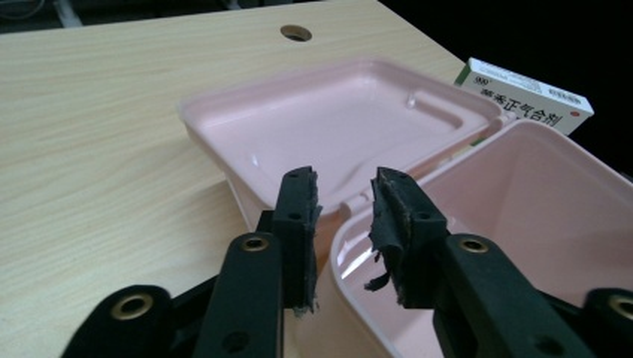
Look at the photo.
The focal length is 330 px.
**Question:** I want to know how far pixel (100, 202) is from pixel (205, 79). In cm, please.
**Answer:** 18.8 cm or so.

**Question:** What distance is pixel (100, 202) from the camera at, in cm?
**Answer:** 26.0 cm or so.

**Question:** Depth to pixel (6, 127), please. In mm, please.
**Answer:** Its depth is about 284 mm.

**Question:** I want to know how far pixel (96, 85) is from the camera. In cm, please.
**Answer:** Estimated at 33.8 cm.

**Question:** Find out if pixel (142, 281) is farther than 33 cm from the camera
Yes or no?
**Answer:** no

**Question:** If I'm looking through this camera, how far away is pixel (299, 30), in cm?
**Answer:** Roughly 50.8 cm from the viewpoint.

